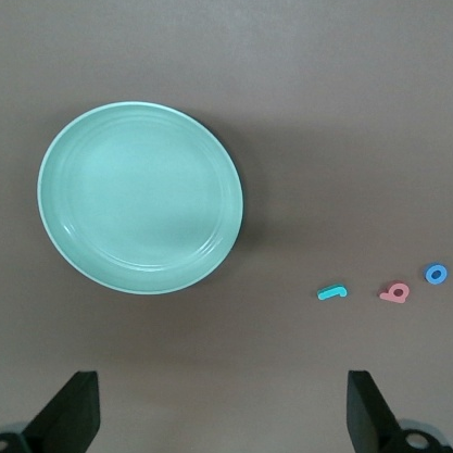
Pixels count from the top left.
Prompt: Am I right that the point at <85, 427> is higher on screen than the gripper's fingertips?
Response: No.

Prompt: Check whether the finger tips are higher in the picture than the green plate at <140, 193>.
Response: No.

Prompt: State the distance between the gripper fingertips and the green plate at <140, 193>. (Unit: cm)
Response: Looks like 29.8 cm.

